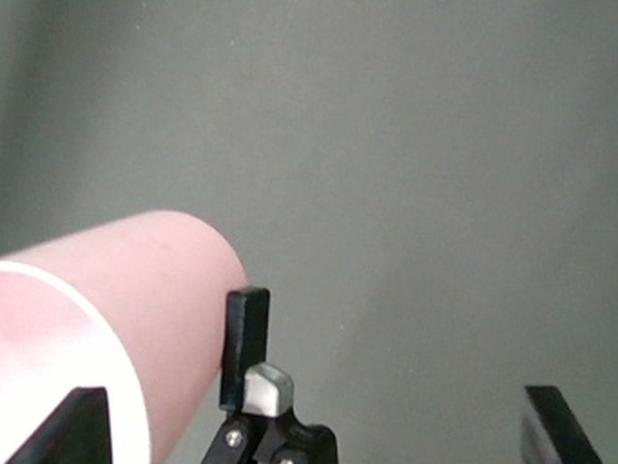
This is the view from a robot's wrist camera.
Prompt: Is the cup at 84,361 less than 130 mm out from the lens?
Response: no

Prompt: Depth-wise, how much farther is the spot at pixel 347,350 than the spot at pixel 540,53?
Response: about 180 mm

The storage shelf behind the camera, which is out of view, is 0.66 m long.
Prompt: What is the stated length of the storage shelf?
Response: The storage shelf is stated to be 0.66 m long.

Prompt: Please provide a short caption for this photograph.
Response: A rounded object lies beside dark gripper parts against a plain surface.

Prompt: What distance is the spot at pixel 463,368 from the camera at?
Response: about 693 mm

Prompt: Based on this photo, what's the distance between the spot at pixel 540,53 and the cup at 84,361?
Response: about 423 mm

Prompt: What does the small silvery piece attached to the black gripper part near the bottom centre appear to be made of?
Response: It appears to be made of metal.

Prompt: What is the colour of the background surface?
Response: Dull greenish grey

